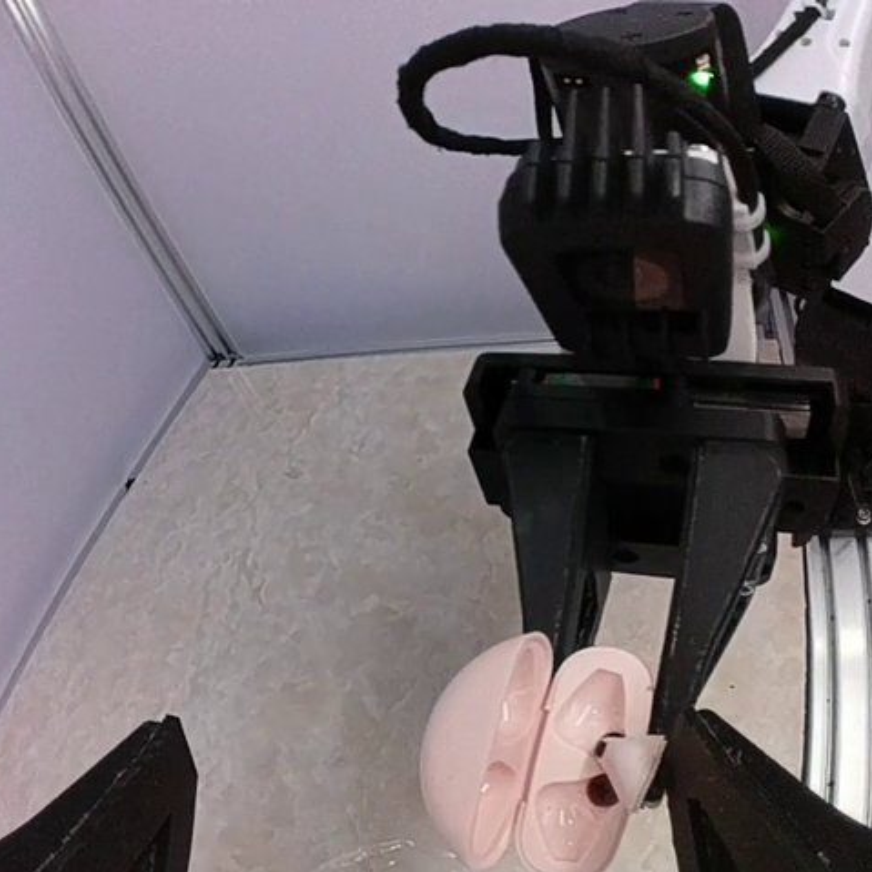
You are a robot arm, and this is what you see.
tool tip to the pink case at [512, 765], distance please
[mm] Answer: 22 mm
